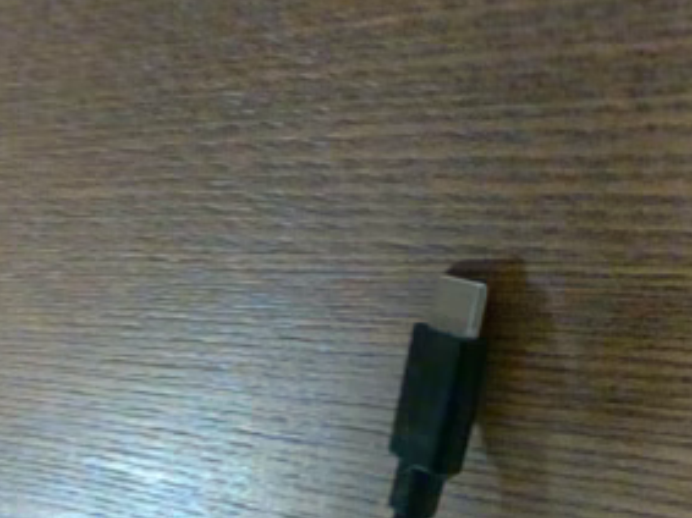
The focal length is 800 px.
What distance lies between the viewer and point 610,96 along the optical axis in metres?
0.093

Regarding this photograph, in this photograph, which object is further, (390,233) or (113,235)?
(113,235)

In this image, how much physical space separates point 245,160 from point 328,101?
1.8 cm

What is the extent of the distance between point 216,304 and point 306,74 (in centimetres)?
4.1

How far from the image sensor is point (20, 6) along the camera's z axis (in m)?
0.141

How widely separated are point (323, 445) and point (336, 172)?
0.044m

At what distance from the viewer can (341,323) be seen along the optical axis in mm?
119

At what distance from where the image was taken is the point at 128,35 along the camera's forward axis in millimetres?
129

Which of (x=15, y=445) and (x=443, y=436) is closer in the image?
(x=443, y=436)

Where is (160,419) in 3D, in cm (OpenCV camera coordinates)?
(-3.4, 3.0, 14.4)

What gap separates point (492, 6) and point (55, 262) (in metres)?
0.095

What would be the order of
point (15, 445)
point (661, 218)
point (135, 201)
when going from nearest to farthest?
point (661, 218) < point (135, 201) < point (15, 445)

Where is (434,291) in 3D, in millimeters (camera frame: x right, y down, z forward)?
(12, 5, 110)

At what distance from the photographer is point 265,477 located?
133mm

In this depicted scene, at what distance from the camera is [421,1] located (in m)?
0.103

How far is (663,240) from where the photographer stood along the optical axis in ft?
0.305

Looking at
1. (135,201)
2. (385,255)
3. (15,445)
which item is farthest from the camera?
(15,445)

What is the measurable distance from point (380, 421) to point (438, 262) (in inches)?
1.06

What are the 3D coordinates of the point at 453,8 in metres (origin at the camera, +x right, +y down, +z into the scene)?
(0.013, -0.031, 0.101)

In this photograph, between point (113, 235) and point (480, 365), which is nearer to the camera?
point (480, 365)

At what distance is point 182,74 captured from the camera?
0.411 feet

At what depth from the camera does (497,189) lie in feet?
0.336

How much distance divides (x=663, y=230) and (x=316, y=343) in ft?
0.174
